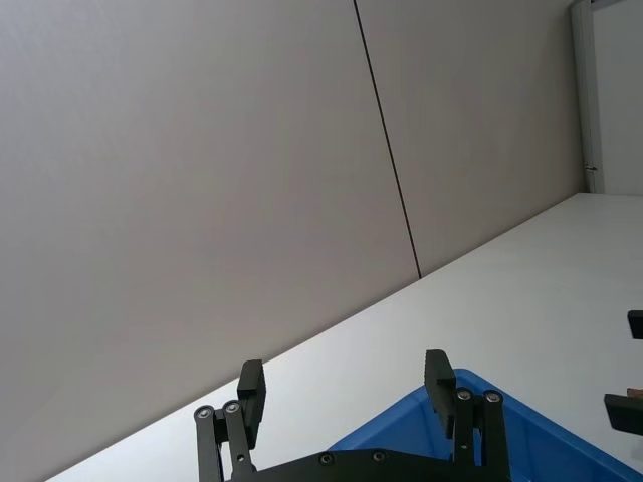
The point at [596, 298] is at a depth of 49 cm.
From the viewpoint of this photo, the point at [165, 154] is 45 cm away.
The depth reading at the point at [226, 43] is 47 cm.
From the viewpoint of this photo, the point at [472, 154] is 66 cm away.
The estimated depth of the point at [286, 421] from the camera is 43 cm.
